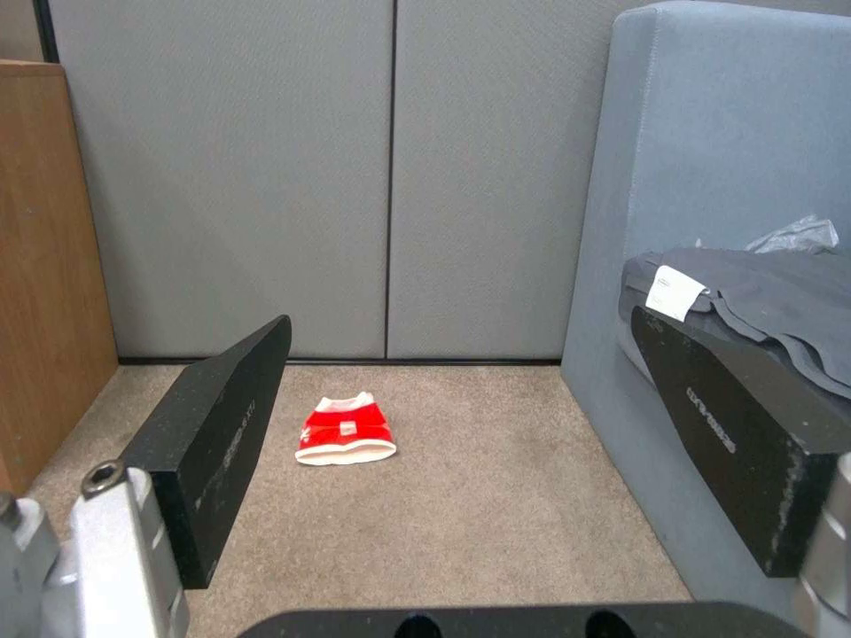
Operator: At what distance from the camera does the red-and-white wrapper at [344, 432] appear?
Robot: 77.9 cm from the camera.
